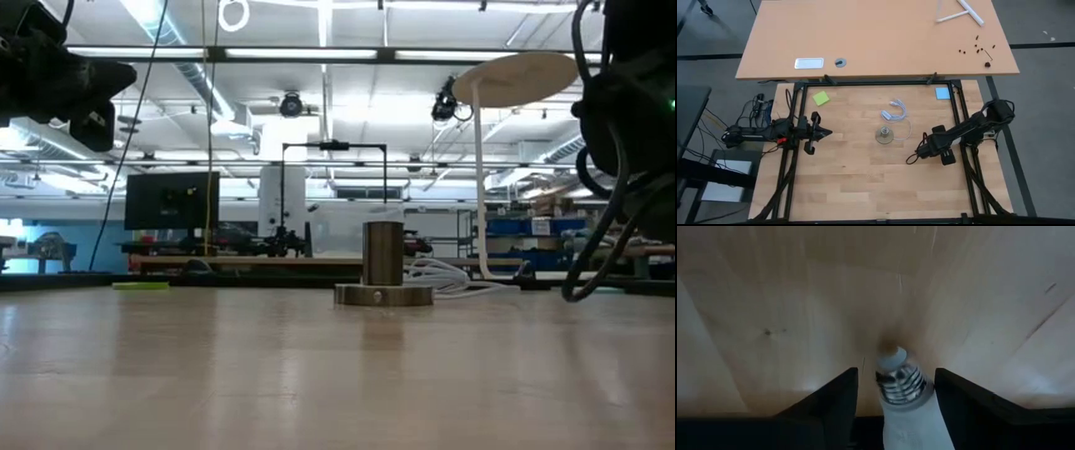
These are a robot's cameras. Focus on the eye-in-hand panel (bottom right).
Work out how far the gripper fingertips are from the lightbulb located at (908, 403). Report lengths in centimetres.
1.6 centimetres
